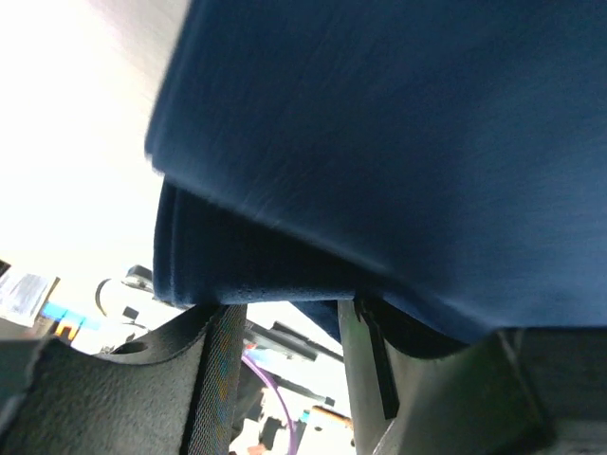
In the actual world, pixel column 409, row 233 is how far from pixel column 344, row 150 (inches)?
1.2 in
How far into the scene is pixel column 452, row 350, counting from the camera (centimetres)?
6.9 cm
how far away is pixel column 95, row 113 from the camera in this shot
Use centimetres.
11.1 cm
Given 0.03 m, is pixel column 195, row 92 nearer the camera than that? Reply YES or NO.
NO
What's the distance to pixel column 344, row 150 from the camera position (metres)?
0.085 m
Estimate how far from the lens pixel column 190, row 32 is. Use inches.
2.7 in
